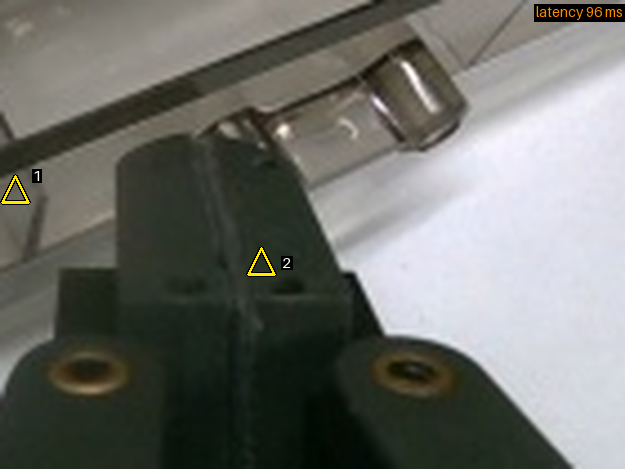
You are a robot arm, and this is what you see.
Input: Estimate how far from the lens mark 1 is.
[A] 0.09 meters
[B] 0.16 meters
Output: [A] 0.09 meters
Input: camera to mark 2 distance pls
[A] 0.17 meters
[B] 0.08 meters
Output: [B] 0.08 meters
